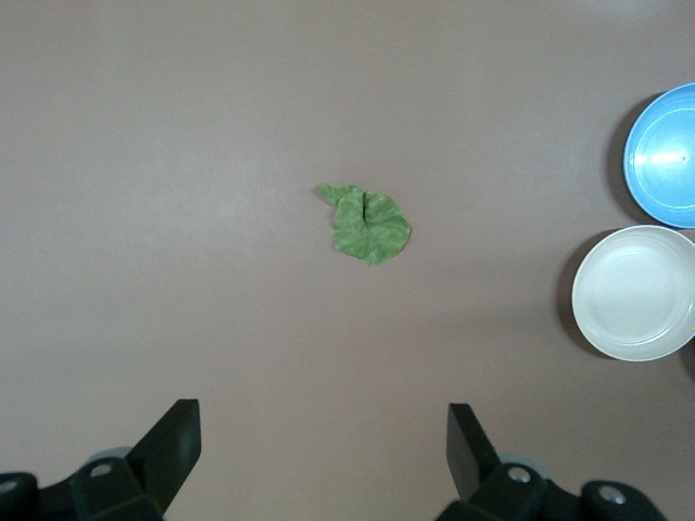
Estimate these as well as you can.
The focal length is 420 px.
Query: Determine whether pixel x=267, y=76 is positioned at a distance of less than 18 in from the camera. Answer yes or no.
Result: no
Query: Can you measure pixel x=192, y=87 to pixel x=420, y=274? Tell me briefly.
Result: Approximately 16.9 in.
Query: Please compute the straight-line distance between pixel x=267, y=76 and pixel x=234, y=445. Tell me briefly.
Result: Roughly 22.2 in.
